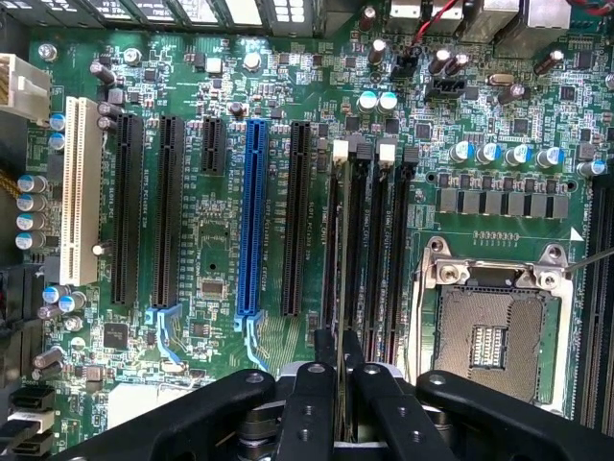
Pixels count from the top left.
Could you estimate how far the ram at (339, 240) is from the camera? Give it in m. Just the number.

0.180

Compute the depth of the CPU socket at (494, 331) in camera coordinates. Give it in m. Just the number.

0.180

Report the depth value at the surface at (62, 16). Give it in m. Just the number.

0.174

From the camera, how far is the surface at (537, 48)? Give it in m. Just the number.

0.167

